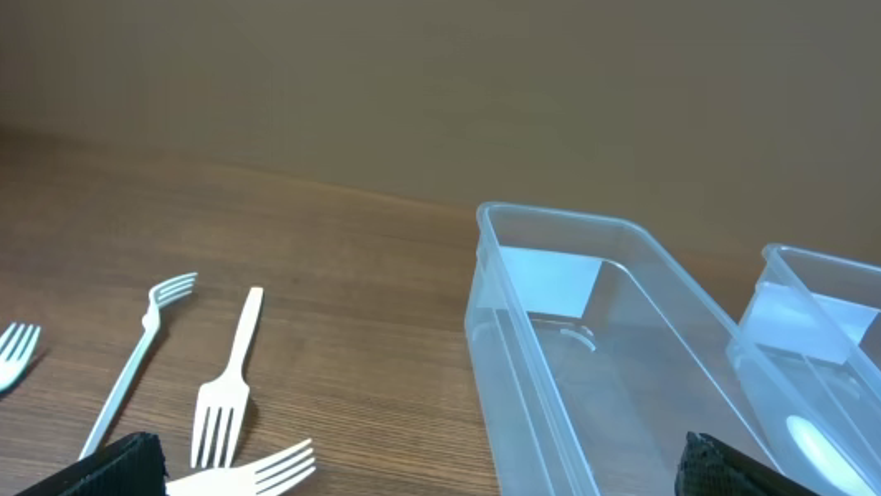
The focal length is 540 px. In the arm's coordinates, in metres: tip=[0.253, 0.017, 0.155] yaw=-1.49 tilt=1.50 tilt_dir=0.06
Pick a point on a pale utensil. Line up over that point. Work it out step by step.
Pale utensil: at (222, 394)
Spot straight below the gripper: below the image
Gap right in the image ≈ -0.091 m
Gap up in the image ≈ 0.171 m
Image right, in the arm's axes = (cos(yaw), sin(yaw)) = (cos(-1.49), sin(-1.49)) = (0.081, -0.997)
Image up, in the arm's axes = (-sin(yaw), cos(yaw)) = (0.997, 0.081)
Move = gap right × image right + gap up × image up = -0.091 × (0.081, -0.997) + 0.171 × (0.997, 0.081) = (0.163, 0.105) m
Goal = tip + move = (0.253, 0.017) + (0.163, 0.105) = (0.416, 0.122) m
Length of the move = √(0.163² + 0.105²) = 0.194 m
Lined up before the move (within 0.02 m)? 0.194 ≥ 0.02, so no
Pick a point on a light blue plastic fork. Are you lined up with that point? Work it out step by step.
Light blue plastic fork: at (2, 364)
Spot straight below the gripper: below the image
Gap right in the image ≈ -0.219 m
Gap up in the image ≈ 0.175 m
Image right, in the arm's axes = (cos(yaw), sin(yaw)) = (cos(-1.49), sin(-1.49)) = (0.081, -0.997)
Image up, in the arm's axes = (-sin(yaw), cos(yaw)) = (0.997, 0.081)
Move = gap right × image right + gap up × image up = -0.219 × (0.081, -0.997) + 0.175 × (0.997, 0.081) = (0.157, 0.233) m
Goal = tip + move = (0.253, 0.017) + (0.157, 0.233) = (0.410, 0.250) m
Length of the move = √(0.157² + 0.233²) = 0.281 m
Lined up (within 0.02 m)? 0.281 ≥ 0.02, so no
